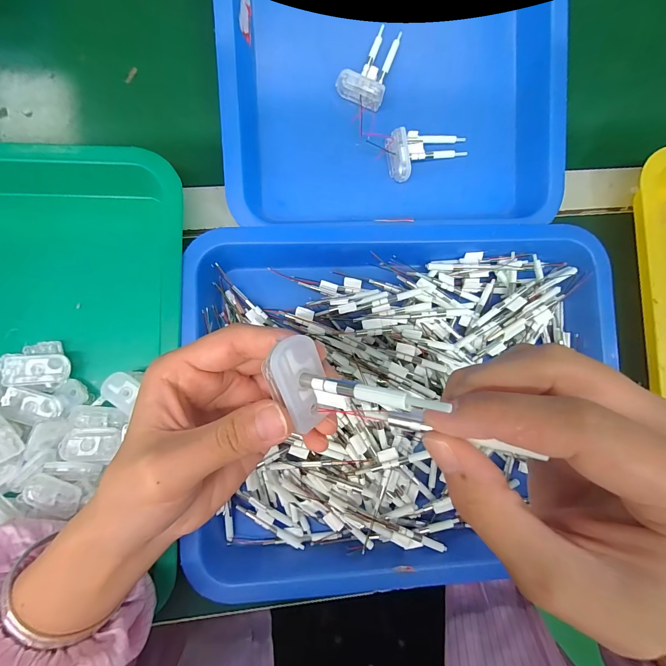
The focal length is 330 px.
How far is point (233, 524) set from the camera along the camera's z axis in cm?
25.5

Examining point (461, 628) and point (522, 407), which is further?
point (461, 628)

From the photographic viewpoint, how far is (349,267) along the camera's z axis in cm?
27.3

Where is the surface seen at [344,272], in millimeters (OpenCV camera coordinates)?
(9, -50, 272)

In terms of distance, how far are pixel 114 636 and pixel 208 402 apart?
137 millimetres

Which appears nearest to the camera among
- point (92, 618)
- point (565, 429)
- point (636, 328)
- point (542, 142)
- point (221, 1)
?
point (565, 429)

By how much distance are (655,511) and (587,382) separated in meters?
0.04

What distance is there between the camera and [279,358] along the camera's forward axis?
0.12 m

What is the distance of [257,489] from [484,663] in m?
0.18

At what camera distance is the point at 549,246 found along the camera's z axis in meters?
0.27

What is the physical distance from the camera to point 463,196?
28.2 cm

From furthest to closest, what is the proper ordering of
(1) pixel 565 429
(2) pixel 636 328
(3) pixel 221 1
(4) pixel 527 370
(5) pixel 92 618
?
(2) pixel 636 328 → (3) pixel 221 1 → (5) pixel 92 618 → (4) pixel 527 370 → (1) pixel 565 429

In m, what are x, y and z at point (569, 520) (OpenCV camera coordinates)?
(0.075, 0.059, 0.105)

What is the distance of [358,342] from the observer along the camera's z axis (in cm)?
25.3

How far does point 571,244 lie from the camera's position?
26.2 cm

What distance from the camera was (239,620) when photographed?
0.839ft

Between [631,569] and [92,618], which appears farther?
[92,618]

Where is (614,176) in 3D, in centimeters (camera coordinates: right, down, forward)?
(25.1, -14.0, 29.4)

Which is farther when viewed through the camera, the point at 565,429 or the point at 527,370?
the point at 527,370

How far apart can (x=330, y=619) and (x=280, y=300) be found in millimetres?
285

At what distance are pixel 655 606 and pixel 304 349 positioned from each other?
0.416ft

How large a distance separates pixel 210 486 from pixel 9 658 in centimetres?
11.5

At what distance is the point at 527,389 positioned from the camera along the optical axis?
0.11m
